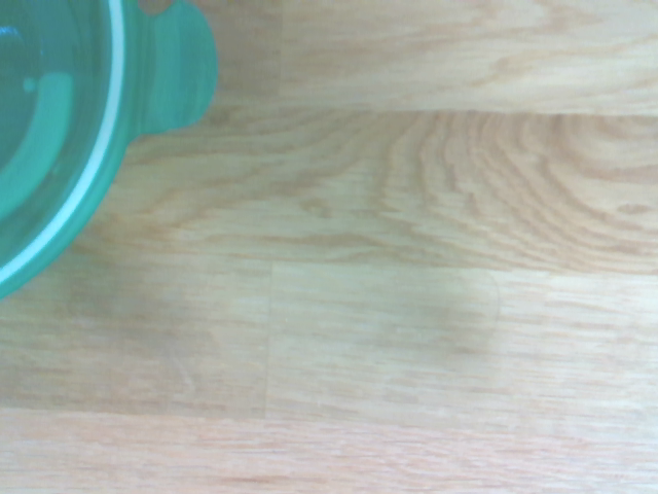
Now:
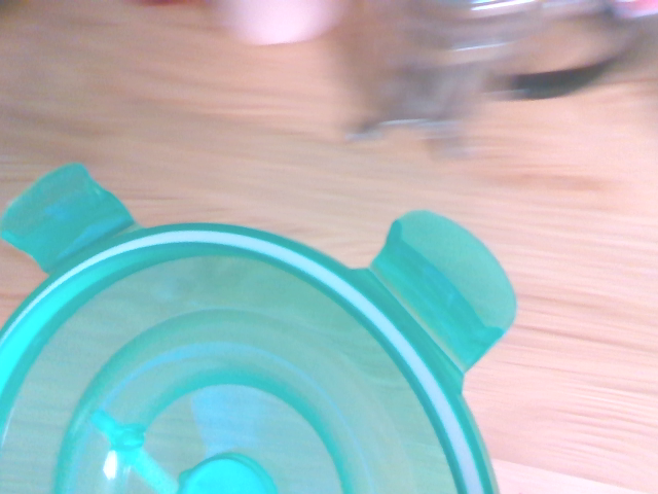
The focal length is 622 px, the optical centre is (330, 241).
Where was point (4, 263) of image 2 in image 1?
out of view
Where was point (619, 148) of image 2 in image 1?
out of view
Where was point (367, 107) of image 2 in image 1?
out of view
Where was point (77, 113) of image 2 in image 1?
out of view
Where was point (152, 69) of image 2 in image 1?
out of view
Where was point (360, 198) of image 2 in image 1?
out of view
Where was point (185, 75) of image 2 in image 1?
out of view
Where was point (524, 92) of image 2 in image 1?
out of view
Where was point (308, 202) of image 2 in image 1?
out of view
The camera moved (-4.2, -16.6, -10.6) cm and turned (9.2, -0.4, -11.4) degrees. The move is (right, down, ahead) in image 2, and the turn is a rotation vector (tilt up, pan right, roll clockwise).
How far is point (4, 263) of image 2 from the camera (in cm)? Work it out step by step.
In image 1: out of view, so can't triangulate
Estimated depth ≈ 35.7 cm
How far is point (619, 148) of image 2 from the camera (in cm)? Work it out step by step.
In image 1: out of view, so can't triangulate
Estimated depth ≈ 36.3 cm
